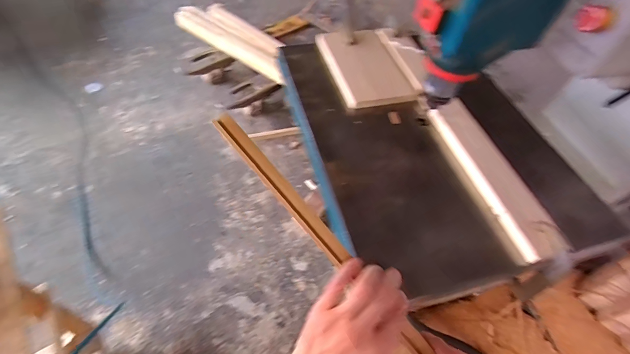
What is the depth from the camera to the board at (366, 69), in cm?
96.5
